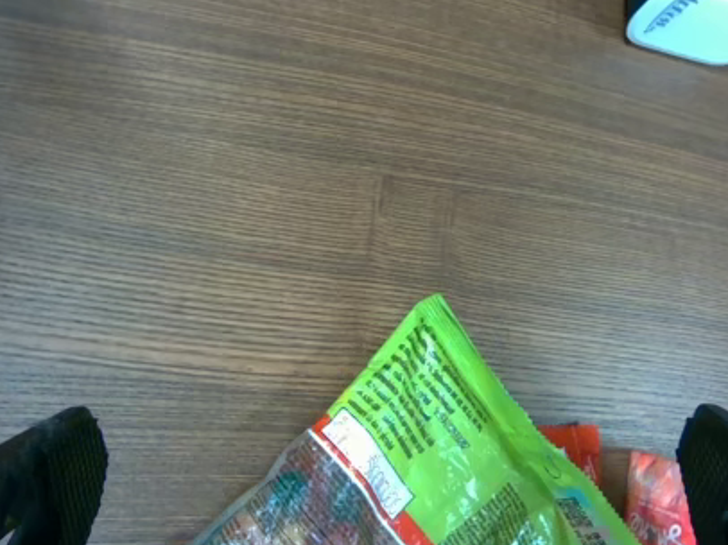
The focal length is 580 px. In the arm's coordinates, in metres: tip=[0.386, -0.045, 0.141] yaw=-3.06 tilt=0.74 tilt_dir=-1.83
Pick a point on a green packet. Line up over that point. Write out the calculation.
Green packet: pixel (424, 472)
Where the gripper would land: (280, 397)
Offset right in the image: about 0.054 m
Offset up in the image: about -0.026 m
Image right, in the arm's axes = (cos(yaw), sin(yaw)) = (cos(-3.06), sin(-3.06)) = (-0.997, -0.082)
Image up, in the arm's axes = (-sin(yaw), cos(yaw)) = (0.082, -0.997)
Move = offset right * image right + offset up * image up = 0.054 * (-0.997, -0.082) + (-0.026) * (0.082, -0.997) = (-0.056, 0.021) m
New position = tip + move = (0.386, -0.045) + (-0.056, 0.021) = (0.330, -0.024) m
Distance to move = sqrt((-0.056)^2 + 0.021^2) = 0.060 m
Lined up to begin with (within 0.02 m)? 0.060 >= 0.02, so no
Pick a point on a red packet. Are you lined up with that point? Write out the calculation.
Red packet: pixel (655, 502)
Where the gripper would land: (280, 397)
Offset right in the image: about 0.162 m
Offset up in the image: about -0.043 m
Image right, in the arm's axes = (cos(yaw), sin(yaw)) = (cos(-3.06), sin(-3.06)) = (-0.997, -0.082)
Image up, in the arm's axes = (-sin(yaw), cos(yaw)) = (0.082, -0.997)
Move = offset right * image right + offset up * image up = 0.162 * (-0.997, -0.082) + (-0.043) * (0.082, -0.997) = (-0.165, 0.030) m
New position = tip + move = (0.386, -0.045) + (-0.165, 0.030) = (0.221, -0.015) m
Distance to move = sqrt((-0.165)^2 + 0.030^2) = 0.168 m
Lined up (within 0.02 m)? 0.168 >= 0.02, so no
